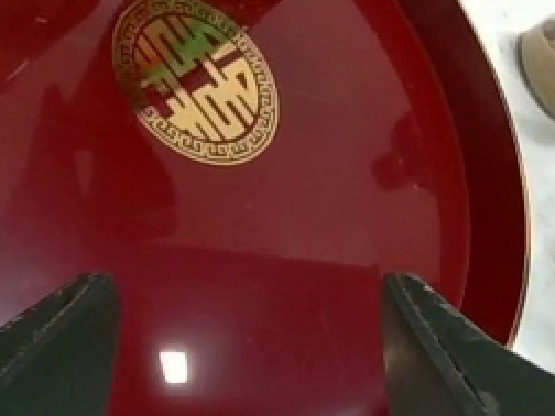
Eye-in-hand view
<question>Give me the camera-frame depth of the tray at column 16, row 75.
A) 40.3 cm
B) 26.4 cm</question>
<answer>B</answer>
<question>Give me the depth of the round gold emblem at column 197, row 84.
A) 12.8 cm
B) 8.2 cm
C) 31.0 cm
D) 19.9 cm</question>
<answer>C</answer>
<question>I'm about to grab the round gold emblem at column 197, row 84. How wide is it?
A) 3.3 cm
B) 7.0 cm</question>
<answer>B</answer>
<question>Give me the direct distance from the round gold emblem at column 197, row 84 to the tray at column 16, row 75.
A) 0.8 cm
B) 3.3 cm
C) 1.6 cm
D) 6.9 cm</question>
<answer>D</answer>
